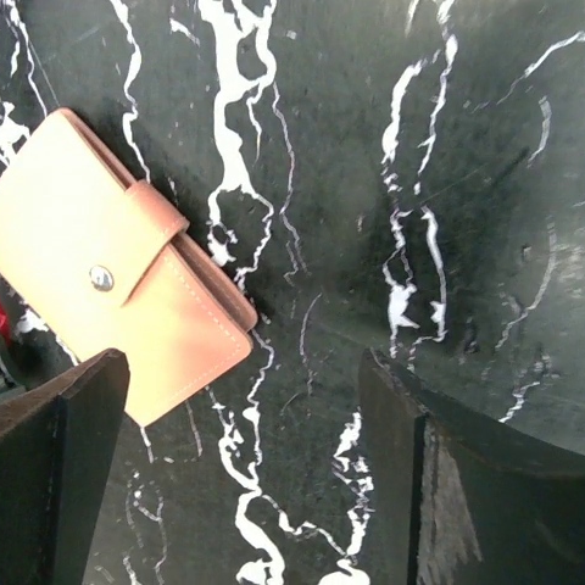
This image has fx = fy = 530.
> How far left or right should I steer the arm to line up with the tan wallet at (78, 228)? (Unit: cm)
5.7 to the left
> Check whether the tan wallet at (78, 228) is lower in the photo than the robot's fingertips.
no
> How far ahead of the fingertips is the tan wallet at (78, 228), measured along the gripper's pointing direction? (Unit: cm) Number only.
5.4
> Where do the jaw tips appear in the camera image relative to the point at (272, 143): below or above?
below
